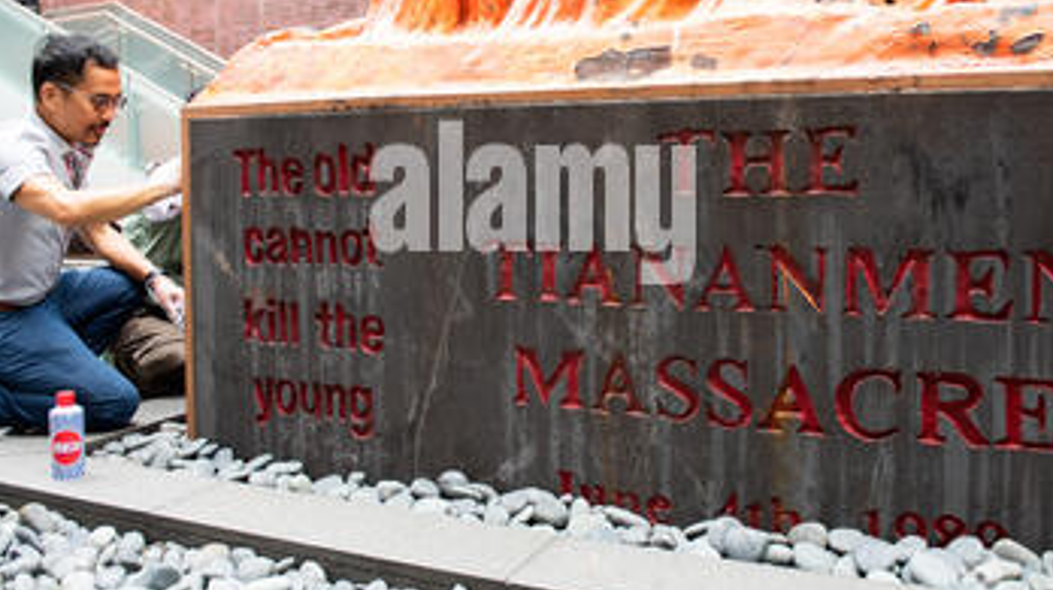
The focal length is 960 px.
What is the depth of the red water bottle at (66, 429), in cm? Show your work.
Edge pixels: (65, 390), (68, 480)
Real size: about 23.7 cm
Apparent size = sqrt((68 - 65)^2 + (480 - 390)^2) = 90 px
Distance from the camera = focal length * real size / apparent size = 960 * 23.7 / 90 = 252.8 cm
